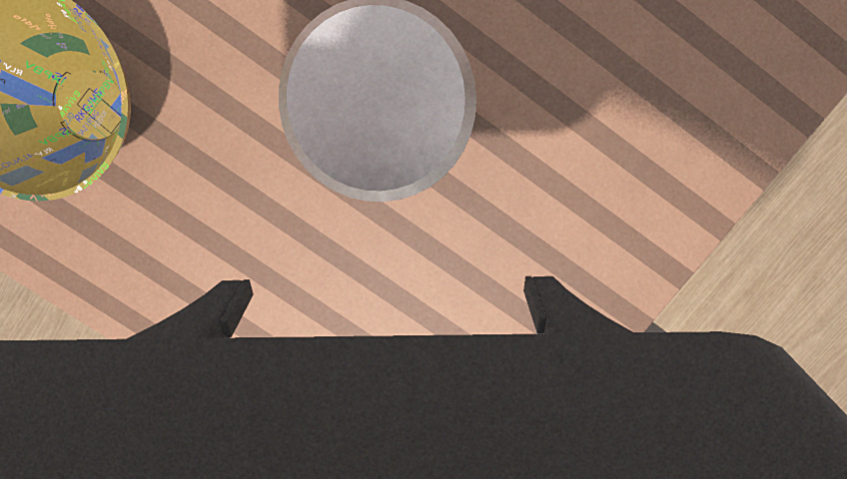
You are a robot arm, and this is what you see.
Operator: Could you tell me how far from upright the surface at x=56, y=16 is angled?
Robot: 32°
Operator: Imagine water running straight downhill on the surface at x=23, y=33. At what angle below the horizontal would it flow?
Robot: 56°
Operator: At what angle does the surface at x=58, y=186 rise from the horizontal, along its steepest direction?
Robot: 61°
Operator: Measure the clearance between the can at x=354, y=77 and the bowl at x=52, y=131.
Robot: 96 mm
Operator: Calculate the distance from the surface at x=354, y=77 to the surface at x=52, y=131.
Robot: 222 mm
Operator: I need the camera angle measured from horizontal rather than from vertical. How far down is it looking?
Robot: 80°
